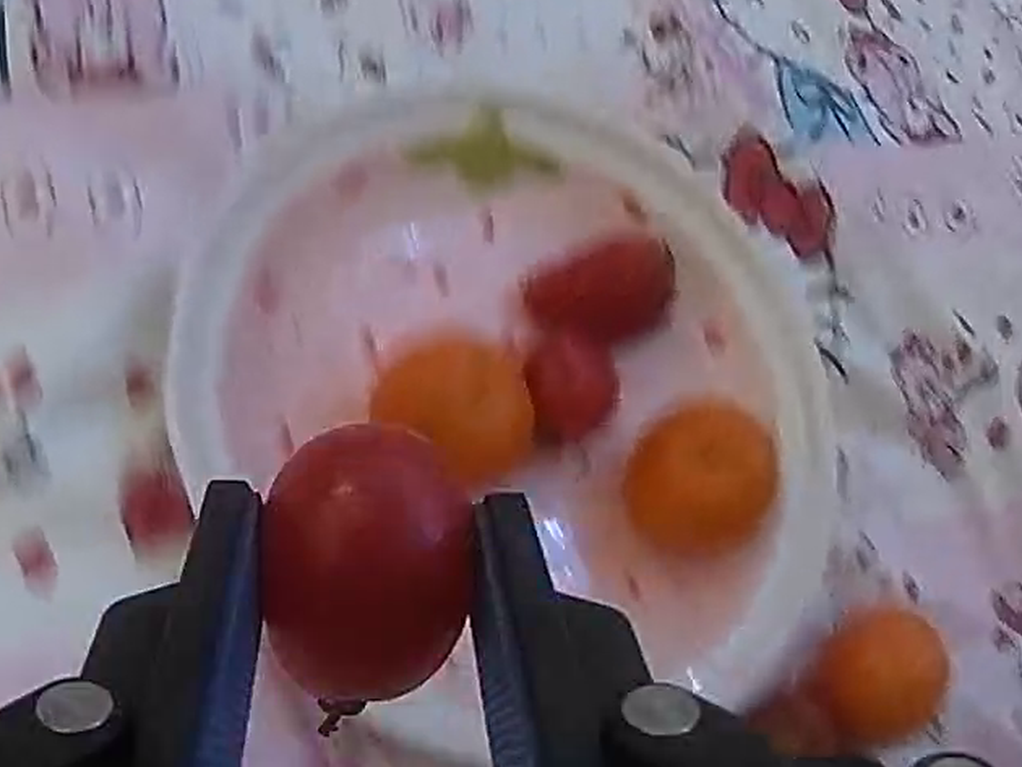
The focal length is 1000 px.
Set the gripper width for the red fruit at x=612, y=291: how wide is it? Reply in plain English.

Around 3 cm across.

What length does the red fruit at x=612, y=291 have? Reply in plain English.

Probably 4 cm.

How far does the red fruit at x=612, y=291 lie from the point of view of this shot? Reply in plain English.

28 cm, roughly.

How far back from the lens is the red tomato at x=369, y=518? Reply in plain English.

It's 11 cm away.

